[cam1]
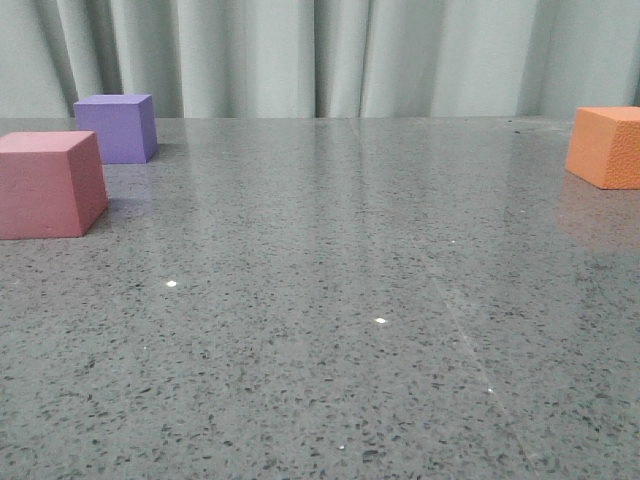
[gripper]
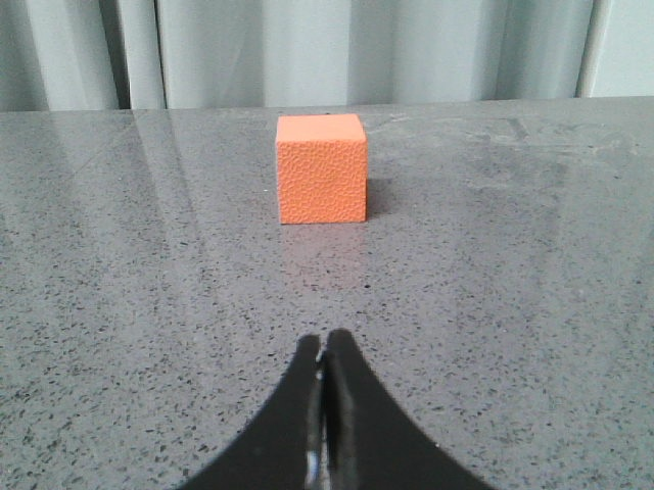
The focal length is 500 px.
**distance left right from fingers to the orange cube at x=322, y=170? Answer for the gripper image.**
0.6 centimetres left, roughly.

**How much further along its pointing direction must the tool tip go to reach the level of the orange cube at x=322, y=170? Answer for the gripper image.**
I'd say 22.6 centimetres.

